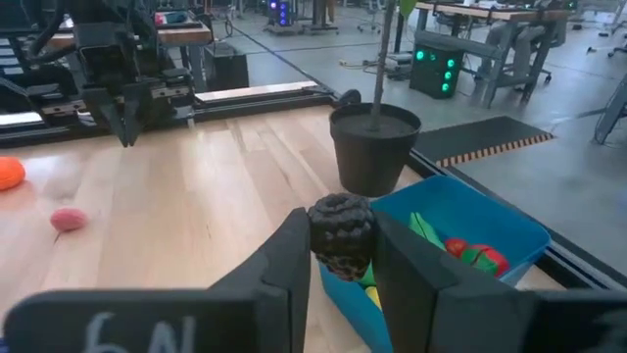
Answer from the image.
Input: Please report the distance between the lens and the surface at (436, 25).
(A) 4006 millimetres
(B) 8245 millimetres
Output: A
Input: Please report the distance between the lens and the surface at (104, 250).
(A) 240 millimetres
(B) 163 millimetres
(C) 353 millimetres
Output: C
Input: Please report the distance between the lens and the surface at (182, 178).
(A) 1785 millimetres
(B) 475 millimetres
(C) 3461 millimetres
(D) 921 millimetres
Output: B
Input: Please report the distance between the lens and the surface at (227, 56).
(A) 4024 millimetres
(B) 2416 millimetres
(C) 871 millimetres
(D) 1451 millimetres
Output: B
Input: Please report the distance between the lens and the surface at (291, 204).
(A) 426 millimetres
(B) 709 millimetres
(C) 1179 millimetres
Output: A
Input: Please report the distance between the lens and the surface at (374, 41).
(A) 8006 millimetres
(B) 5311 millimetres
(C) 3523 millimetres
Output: B
